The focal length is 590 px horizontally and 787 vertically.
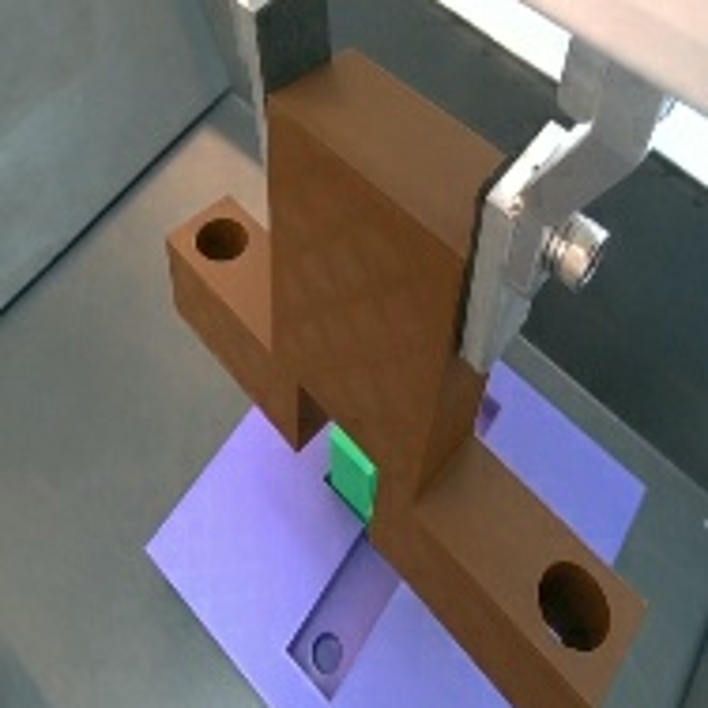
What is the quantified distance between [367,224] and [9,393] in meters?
0.428

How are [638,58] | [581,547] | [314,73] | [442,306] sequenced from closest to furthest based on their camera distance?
[638,58] < [442,306] < [314,73] < [581,547]

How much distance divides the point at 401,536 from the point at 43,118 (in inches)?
18.13

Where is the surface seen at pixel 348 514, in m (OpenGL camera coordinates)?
(-0.004, -0.076, -0.373)

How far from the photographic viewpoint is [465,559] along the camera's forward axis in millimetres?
162

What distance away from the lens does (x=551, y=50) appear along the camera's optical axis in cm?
44.3

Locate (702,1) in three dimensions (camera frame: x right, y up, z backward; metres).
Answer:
(0.038, 0.029, -0.063)

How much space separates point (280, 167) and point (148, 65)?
1.515 feet

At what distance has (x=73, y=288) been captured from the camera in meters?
0.496

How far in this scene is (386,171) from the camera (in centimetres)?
12.7

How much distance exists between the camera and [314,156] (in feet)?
0.443

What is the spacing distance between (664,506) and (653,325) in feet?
0.345

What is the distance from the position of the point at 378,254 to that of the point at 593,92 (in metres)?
0.051

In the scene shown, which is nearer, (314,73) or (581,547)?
(314,73)

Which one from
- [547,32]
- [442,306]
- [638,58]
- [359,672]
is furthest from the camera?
[547,32]

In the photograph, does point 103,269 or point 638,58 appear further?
point 103,269

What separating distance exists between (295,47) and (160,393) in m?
0.358

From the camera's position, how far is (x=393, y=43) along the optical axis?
45.5 cm

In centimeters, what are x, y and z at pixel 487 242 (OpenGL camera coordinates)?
(2.5, 1.6, -11.1)

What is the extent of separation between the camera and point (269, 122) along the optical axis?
0.143m

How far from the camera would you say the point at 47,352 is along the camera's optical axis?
0.472m

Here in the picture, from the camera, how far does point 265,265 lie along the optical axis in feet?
0.702

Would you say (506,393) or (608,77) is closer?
(608,77)
